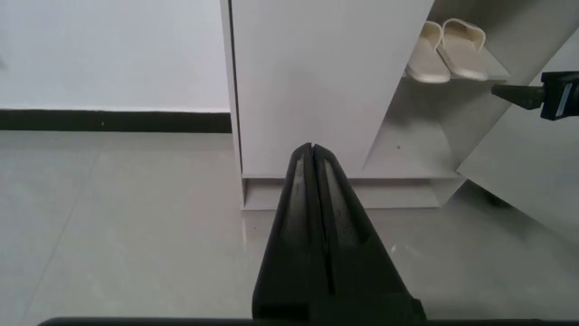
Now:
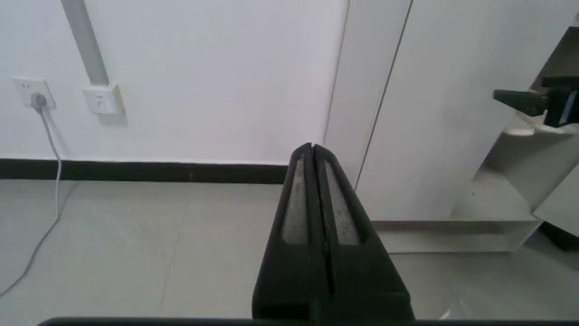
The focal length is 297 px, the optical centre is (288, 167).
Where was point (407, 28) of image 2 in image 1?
out of view
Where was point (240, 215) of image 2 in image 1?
[149, 167]
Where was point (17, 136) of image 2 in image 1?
out of view
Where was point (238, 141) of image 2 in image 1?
[142, 85]
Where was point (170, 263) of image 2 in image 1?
[64, 218]
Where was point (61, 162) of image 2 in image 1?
out of view
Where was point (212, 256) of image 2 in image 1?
[110, 212]
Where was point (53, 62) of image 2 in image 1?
out of view
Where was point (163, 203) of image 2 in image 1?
[67, 154]
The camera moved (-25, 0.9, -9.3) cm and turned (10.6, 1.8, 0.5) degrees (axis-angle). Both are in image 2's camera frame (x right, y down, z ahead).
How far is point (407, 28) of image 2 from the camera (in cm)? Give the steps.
Same point in image 1: out of view, so can't triangulate
Depth by eye ≈ 41.6 cm
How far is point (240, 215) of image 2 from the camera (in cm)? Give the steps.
Same point in image 1: (149, 167)
Lens distortion: small
With the camera's turn undone = (149, 167) rotated by (-10.6, -1.8, -0.5) degrees = (135, 224)
Disparity in x = 135 − 240 = -105 px
Pixels from centre = 135 − 288 = -153 px
Depth = (focal length × move right − pixels from centre × move ahead) / disparity = (297 × (-25) − (-153) × (-9.3)) / (-105) = (-7425 − 1422.9) / (-105) = -8847.9 / (-105) = 84.3 cm
